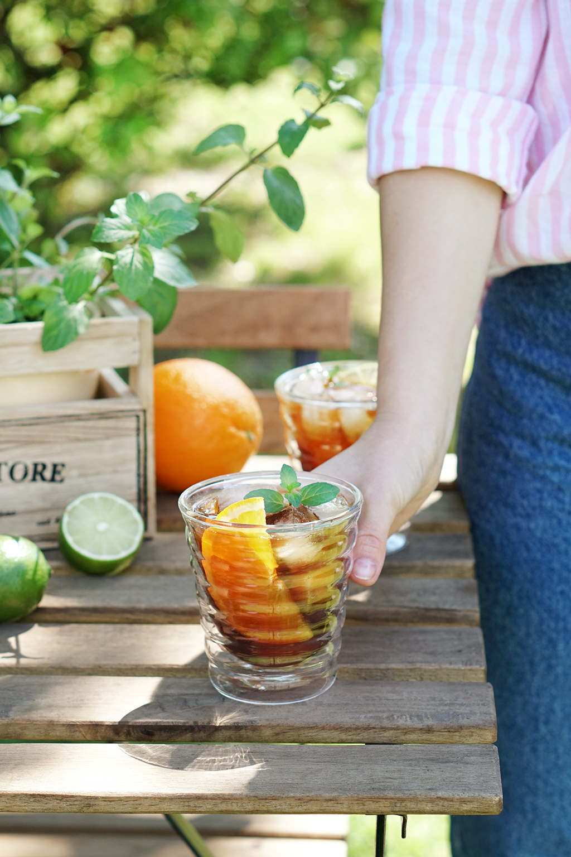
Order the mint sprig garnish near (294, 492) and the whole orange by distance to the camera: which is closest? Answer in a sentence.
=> The mint sprig garnish is the nearer one.
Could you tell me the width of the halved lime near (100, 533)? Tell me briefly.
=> 4.8 centimetres or so.
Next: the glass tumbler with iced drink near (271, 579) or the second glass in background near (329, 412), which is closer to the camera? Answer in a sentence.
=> The nearer one is the glass tumbler with iced drink.
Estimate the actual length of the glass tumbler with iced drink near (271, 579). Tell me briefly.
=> Maybe 10.4 centimetres.
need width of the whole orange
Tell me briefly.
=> Maybe 7.5 centimetres.
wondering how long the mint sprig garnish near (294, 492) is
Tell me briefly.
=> Best guess, 4.3 centimetres.
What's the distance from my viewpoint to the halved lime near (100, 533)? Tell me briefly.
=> Estimated at 71.3 centimetres.
